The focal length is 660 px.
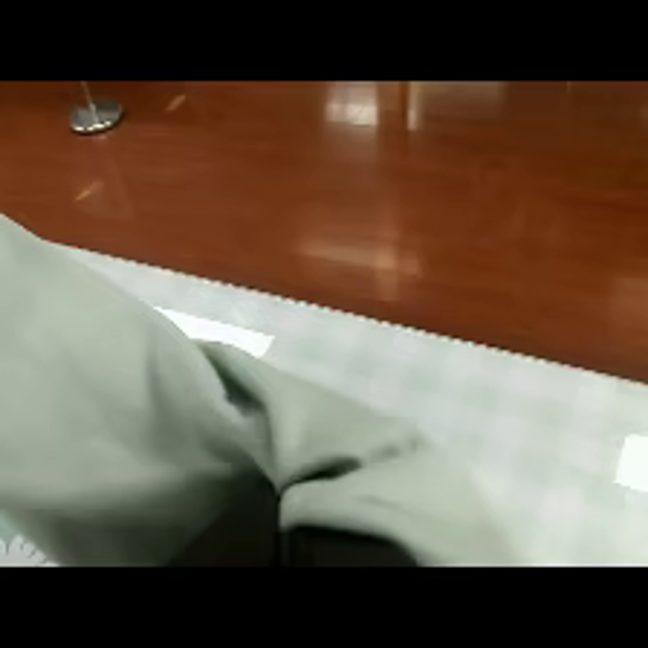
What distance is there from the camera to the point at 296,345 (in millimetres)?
860

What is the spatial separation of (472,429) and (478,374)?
7.6 cm

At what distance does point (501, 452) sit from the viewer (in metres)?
0.734

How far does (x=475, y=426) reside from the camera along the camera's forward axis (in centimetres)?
75.7

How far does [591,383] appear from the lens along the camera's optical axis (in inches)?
30.12

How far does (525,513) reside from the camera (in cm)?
69.0

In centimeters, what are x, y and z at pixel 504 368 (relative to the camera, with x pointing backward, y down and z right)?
(-79.5, 1.1, 26.8)

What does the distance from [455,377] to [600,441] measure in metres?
0.170

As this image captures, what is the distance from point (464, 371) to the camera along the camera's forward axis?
0.801 metres

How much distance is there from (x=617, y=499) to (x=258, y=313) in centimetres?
48.1

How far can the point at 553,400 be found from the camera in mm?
759

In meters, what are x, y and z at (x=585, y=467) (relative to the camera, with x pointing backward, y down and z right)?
(-0.710, 0.115, 0.325)

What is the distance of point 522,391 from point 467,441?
9.3cm

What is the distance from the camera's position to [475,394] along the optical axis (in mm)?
782

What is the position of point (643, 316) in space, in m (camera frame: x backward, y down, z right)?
(-0.919, -0.060, 0.500)

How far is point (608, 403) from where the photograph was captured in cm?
74.7
